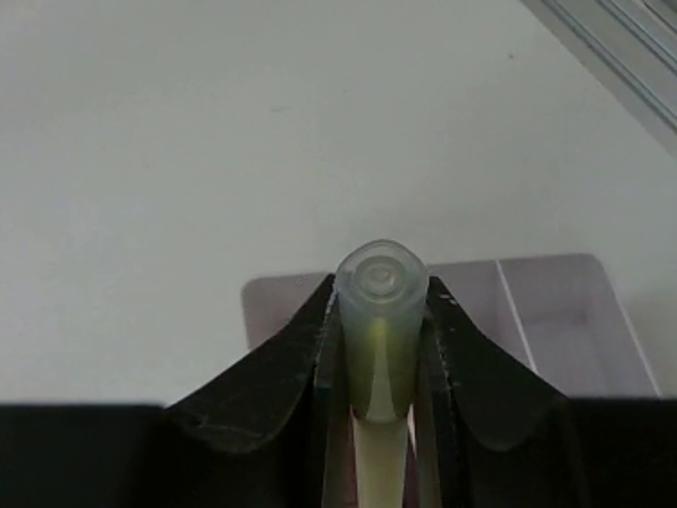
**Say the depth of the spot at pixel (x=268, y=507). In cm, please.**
It's about 5.5 cm away.

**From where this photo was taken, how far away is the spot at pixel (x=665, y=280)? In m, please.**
It's roughly 0.361 m from the lens.

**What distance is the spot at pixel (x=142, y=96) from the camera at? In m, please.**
Roughly 0.471 m from the viewpoint.

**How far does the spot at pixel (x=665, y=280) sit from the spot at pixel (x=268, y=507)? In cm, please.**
I get 35.3 cm.

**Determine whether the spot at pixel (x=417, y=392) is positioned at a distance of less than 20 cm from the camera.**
Yes

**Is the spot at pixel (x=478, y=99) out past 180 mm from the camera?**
Yes

